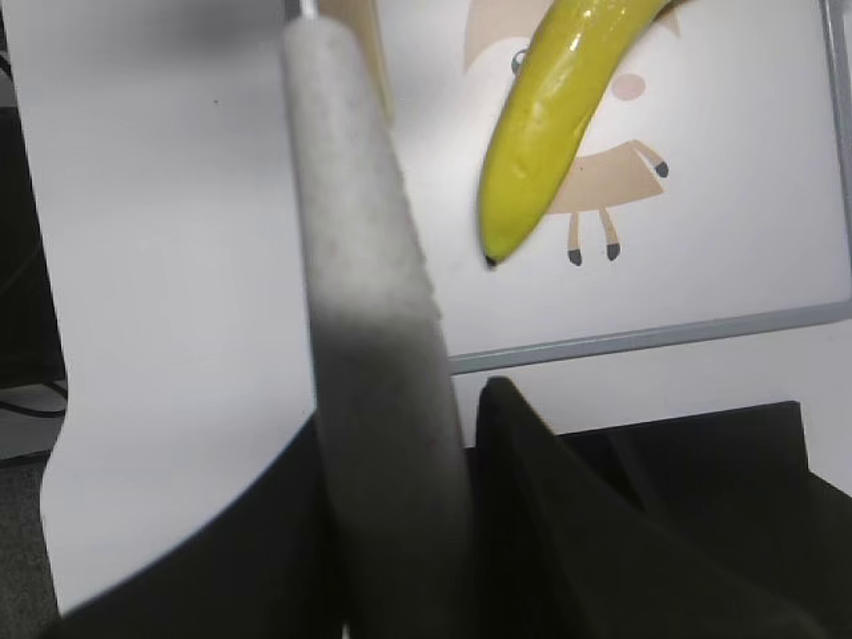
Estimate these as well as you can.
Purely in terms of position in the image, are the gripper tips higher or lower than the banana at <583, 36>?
lower

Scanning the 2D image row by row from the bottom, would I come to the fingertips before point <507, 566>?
no

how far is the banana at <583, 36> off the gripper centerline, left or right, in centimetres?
right by 6.3 cm

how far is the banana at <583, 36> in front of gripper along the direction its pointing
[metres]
around 0.158 m

